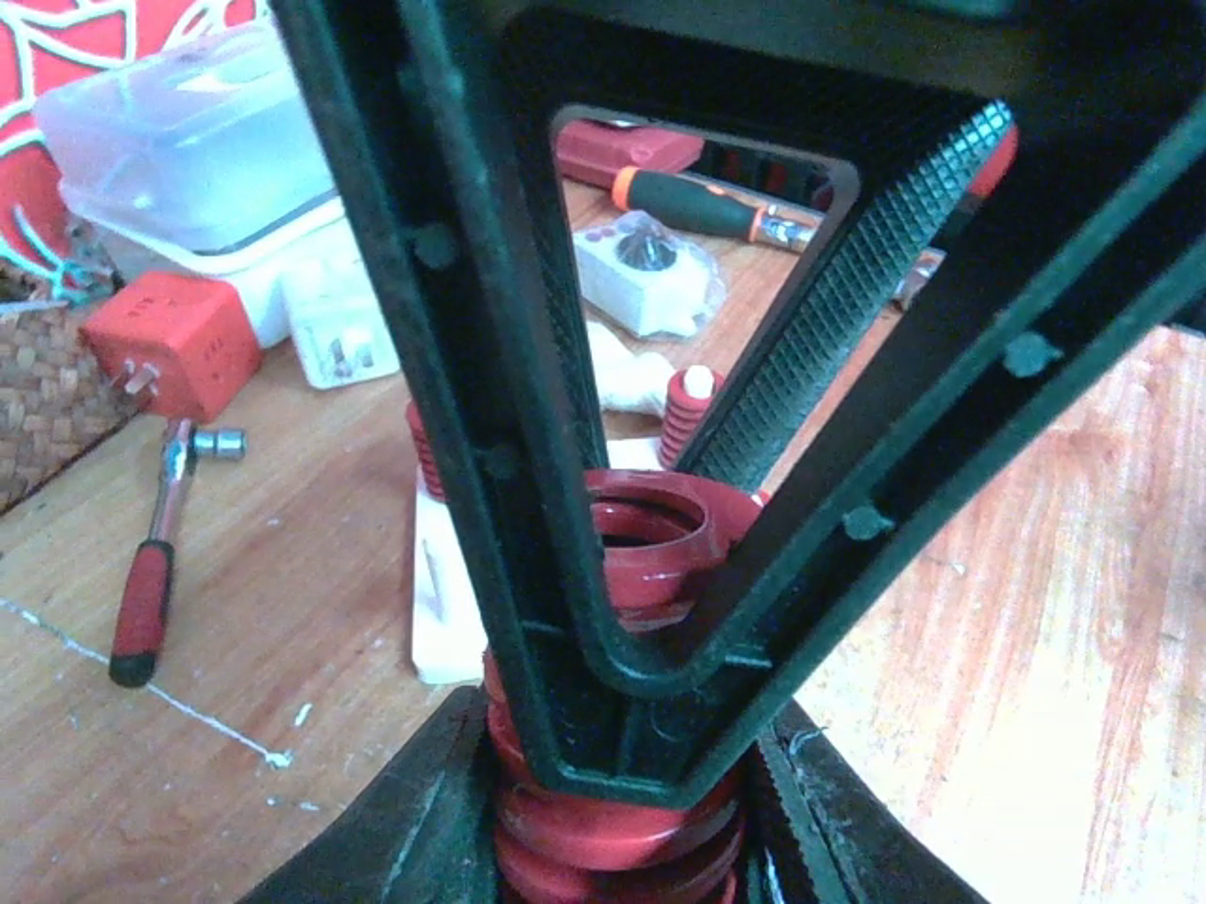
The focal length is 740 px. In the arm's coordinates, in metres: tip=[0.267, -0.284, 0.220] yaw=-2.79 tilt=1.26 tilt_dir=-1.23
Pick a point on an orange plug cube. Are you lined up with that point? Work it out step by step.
Orange plug cube: at (170, 349)
Spot straight below the gripper: (621, 719)
Error right in the image ≈ -0.235 m
Error up in the image ≈ 0.269 m
Image right, in the arm's axes = (cos(yaw), sin(yaw)) = (cos(-2.79), sin(-2.79)) = (-0.939, -0.344)
Image up, in the arm's axes = (-sin(yaw), cos(yaw)) = (0.344, -0.939)
Move = error right · image right + error up · image up = -0.235 · (-0.939, -0.344) + 0.269 · (0.344, -0.939) = (0.313, -0.172) m
Target = tip + move = (0.267, -0.284) + (0.313, -0.172) = (0.580, -0.456) m
Distance to move = √(0.313² + (-0.172)²) = 0.357 m
Lined up (within 0.02 m)? 0.357 ≥ 0.02, so no
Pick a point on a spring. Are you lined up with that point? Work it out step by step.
Spring: at (605, 839)
Spot straight below the gripper: (621, 719)
Error right in the image ≈ -0.002 m
Error up in the image ≈ -0.020 m
Image right, in the arm's axes = (cos(yaw), sin(yaw)) = (cos(-2.79), sin(-2.79)) = (-0.939, -0.344)
Image up, in the arm's axes = (-sin(yaw), cos(yaw)) = (0.344, -0.939)
Move = error right · image right + error up · image up = -0.002 · (-0.939, -0.344) + (-0.020) · (0.344, -0.939) = (-0.005, 0.019) m
Target = tip + move = (0.267, -0.284) + (-0.005, 0.019) = (0.262, -0.265) m
Distance to move = √((-0.005)² + 0.019²) = 0.01965 m
Lined up (within 0.02 m)? 0.01965 < 0.02, so yes
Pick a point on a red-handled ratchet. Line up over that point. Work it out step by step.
Red-handled ratchet: at (146, 577)
Spot straight below the gripper: (621, 719)
Error right in the image ≈ -0.211 m
Error up in the image ≈ 0.153 m
Image right, in the arm's axes = (cos(yaw), sin(yaw)) = (cos(-2.79), sin(-2.79)) = (-0.939, -0.344)
Image up, in the arm's axes = (-sin(yaw), cos(yaw)) = (0.344, -0.939)
Move = error right · image right + error up · image up = -0.211 · (-0.939, -0.344) + 0.153 · (0.344, -0.939) = (0.251, -0.071) m
Target = tip + move = (0.267, -0.284) + (0.251, -0.071) = (0.518, -0.355) m
Distance to move = √(0.251² + (-0.071)²) = 0.261 m
Lined up already (within 0.02 m)? 0.261 ≥ 0.02, so no
